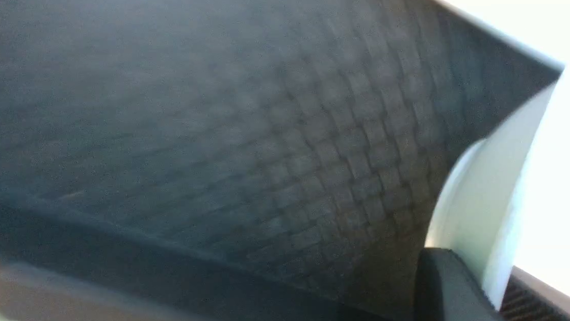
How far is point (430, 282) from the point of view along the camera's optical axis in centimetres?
10.1

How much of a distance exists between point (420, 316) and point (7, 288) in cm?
13.6

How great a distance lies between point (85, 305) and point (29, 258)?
0.082 ft

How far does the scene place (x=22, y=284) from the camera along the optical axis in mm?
159

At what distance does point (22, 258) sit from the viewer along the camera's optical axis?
0.160 meters

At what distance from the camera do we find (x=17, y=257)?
0.522ft

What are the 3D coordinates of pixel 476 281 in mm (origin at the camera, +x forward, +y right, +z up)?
(98, 41, -26)

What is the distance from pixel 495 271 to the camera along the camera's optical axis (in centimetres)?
9.8

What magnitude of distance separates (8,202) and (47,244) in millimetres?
21

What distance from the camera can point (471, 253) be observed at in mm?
108

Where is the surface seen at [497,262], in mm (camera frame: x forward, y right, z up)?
(100, 46, -22)

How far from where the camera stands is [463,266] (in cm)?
10.4

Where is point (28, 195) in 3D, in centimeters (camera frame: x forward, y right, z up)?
(17.0, -9.4, -1.3)

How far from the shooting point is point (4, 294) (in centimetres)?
15.9

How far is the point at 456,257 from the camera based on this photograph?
0.354 ft
